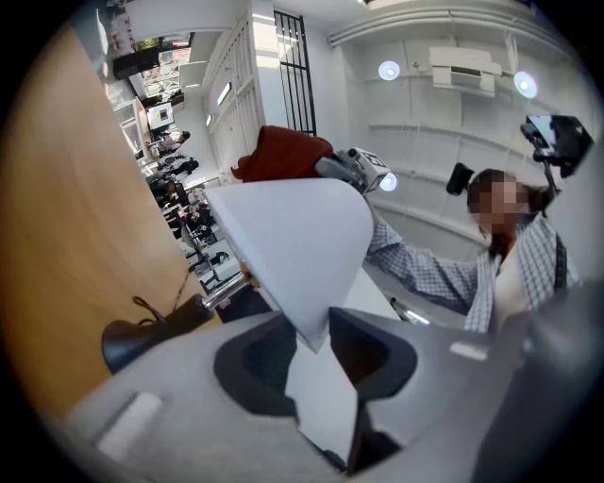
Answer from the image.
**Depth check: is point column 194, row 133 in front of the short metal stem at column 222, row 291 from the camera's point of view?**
No

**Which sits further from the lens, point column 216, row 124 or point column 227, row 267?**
Point column 216, row 124 sits farther back.

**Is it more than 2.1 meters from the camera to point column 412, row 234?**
Yes

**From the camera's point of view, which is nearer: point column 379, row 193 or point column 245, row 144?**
Point column 245, row 144 is closer to the camera.

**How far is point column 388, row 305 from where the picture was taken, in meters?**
Point column 388, row 305 sits about 2.39 meters away.

